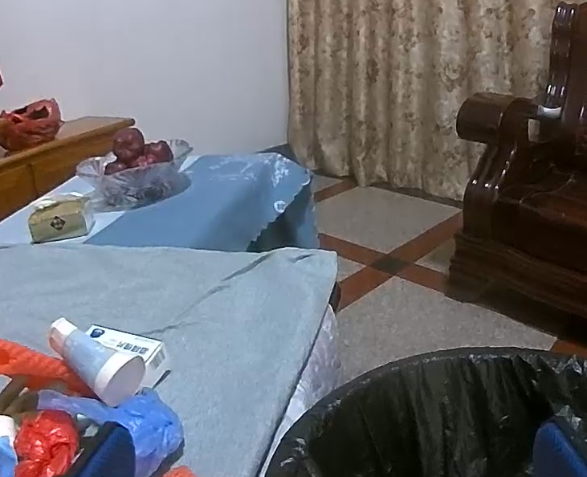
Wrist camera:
Input: What depth does the camera see the spot at [442, 200] at?
Output: roughly 2.33 m
Input: Please report the distance between the lens and the spot at [370, 267].
Output: roughly 1.72 m
Input: How far would I have to move to get from the spot at [370, 267] to the spot at [466, 224] in a straight line?
Output: roughly 0.43 m
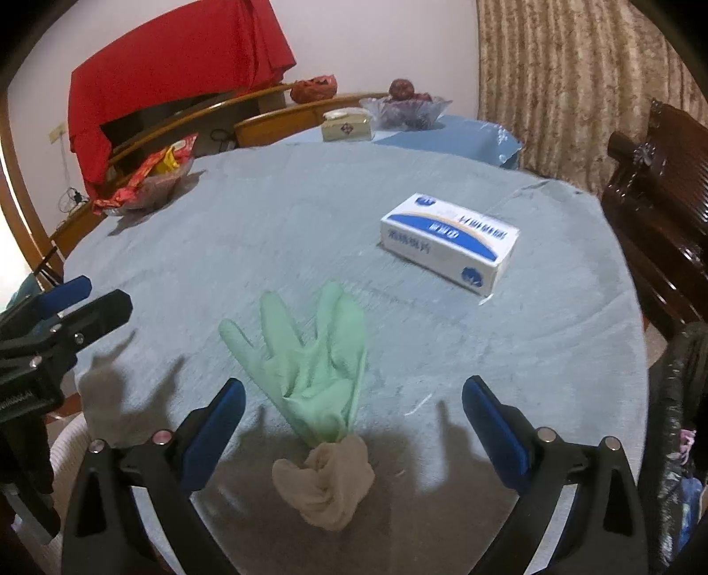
Input: What depth does the camera see the spot at [425, 450] at?
Output: roughly 0.12 m
Input: Please report the distance between the lens and the spot at [448, 189].
Output: roughly 0.31 m
Input: How far would I have to move to get from the spot at [320, 340] to the spot at [247, 281] in a straight line?
Output: roughly 0.11 m
